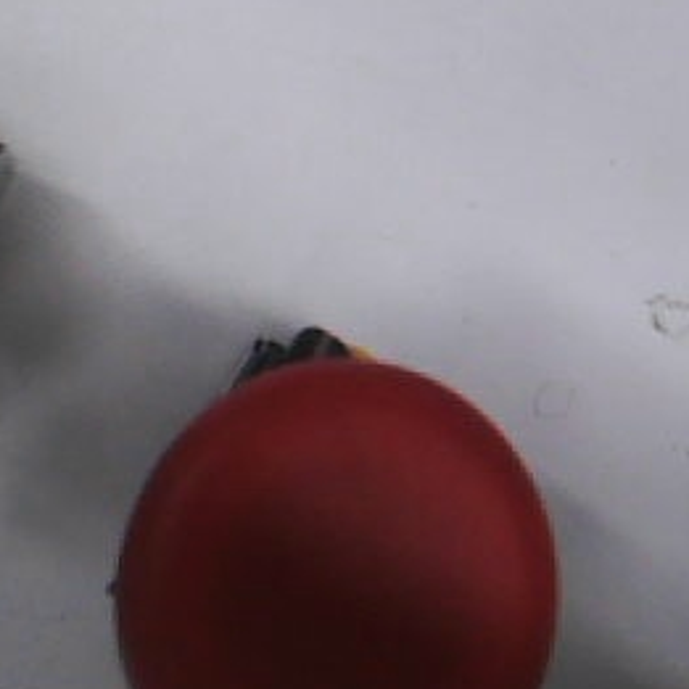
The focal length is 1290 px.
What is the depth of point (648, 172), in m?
0.20
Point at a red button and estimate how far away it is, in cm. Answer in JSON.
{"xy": [336, 574], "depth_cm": 11.0}
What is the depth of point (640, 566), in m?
0.19
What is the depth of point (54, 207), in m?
0.18
